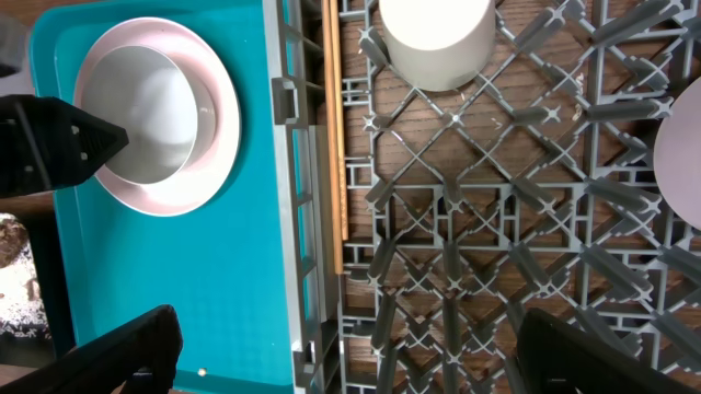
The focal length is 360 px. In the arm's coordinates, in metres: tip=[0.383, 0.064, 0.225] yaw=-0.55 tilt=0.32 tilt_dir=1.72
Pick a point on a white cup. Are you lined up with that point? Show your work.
White cup: at (439, 31)
Going straight down, the gripper lands at: (402, 191)
Error right in the image ≈ 0.022 m
Error up in the image ≈ 0.102 m
Image right, in the arm's axes = (cos(yaw), sin(yaw)) = (cos(-0.55), sin(-0.55)) = (0.853, -0.523)
Image up, in the arm's axes = (-sin(yaw), cos(yaw)) = (0.523, 0.853)
Move = error right × image right + error up × image up = 0.022 × (0.853, -0.523) + 0.102 × (0.523, 0.853) = (0.072, 0.075) m
Goal = tip + move = (0.383, 0.064) + (0.072, 0.075) = (0.455, 0.139) m
Length of the move = √(0.072² + 0.075²) = 0.104 m
Lined up (within 0.02 m)? 0.104 ≥ 0.02, so no
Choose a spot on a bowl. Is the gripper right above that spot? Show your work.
Bowl: at (145, 93)
Going straight down, the gripper lands at: (402, 191)
Error right in the image ≈ -0.255 m
Error up in the image ≈ 0.085 m
Image right, in the arm's axes = (cos(yaw), sin(yaw)) = (cos(-0.55), sin(-0.55)) = (0.853, -0.523)
Image up, in the arm's axes = (-sin(yaw), cos(yaw)) = (0.523, 0.853)
Move = error right × image right + error up × image up = -0.255 × (0.853, -0.523) + 0.085 × (0.523, 0.853) = (-0.173, 0.206) m
Goal = tip + move = (0.383, 0.064) + (-0.173, 0.206) = (0.210, 0.270) m
Length of the move = √((-0.173)² + 0.206²) = 0.269 m
Lined up (within 0.02 m)? 0.269 ≥ 0.02, so no
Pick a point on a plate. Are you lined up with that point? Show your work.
Plate: at (171, 197)
Going straight down, the gripper lands at: (402, 191)
Error right in the image ≈ -0.233 m
Error up in the image ≈ -0.018 m
Image right, in the arm's axes = (cos(yaw), sin(yaw)) = (cos(-0.55), sin(-0.55)) = (0.853, -0.523)
Image up, in the arm's axes = (-sin(yaw), cos(yaw)) = (0.523, 0.853)
Move = error right × image right + error up × image up = -0.233 × (0.853, -0.523) + (-0.018) × (0.523, 0.853) = (-0.208, 0.107) m
Goal = tip + move = (0.383, 0.064) + (-0.208, 0.107) = (0.175, 0.171) m
Length of the move = √((-0.208)² + 0.107²) = 0.234 m
Lined up (within 0.02 m)? 0.234 ≥ 0.02, so no
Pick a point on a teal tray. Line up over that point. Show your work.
Teal tray: at (195, 262)
Going straight down, the gripper lands at: (402, 191)
Error right in the image ≈ -0.217 m
Error up in the image ≈ -0.090 m
Image right, in the arm's axes = (cos(yaw), sin(yaw)) = (cos(-0.55), sin(-0.55)) = (0.853, -0.523)
Image up, in the arm's axes = (-sin(yaw), cos(yaw)) = (0.523, 0.853)
Move = error right × image right + error up × image up = -0.217 × (0.853, -0.523) + (-0.090) × (0.523, 0.853) = (-0.232, 0.037) m
Goal = tip + move = (0.383, 0.064) + (-0.232, 0.037) = (0.151, 0.101) m
Length of the move = √((-0.232)² + 0.037²) = 0.235 m
Lined up to begin with (within 0.02 m)? 0.235 ≥ 0.02, so no
